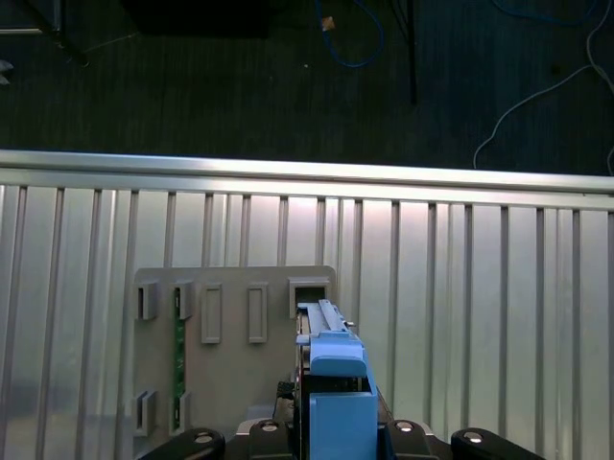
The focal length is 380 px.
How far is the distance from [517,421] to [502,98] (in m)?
1.160

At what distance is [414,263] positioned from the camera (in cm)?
40.4

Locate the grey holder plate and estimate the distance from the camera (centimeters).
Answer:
[230,363], 38.4 centimeters

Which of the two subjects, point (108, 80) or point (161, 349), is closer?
point (161, 349)

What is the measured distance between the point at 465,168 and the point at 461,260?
931 mm

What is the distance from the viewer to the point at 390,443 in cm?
9.9

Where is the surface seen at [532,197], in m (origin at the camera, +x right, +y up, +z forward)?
(0.245, 0.040, 0.410)

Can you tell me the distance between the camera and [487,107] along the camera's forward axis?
1.250 meters

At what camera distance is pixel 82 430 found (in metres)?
0.385

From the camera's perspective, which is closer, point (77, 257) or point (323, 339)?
point (323, 339)

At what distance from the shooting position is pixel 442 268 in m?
0.405

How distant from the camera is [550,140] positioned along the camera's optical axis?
1.250 m

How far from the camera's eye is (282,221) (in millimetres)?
403

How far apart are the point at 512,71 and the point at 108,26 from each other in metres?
1.354

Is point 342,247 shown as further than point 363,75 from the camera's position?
No

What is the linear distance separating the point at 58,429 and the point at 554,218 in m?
0.569

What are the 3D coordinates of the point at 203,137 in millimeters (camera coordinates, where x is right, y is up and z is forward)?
(-333, 313, 1216)

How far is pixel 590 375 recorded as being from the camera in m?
0.401
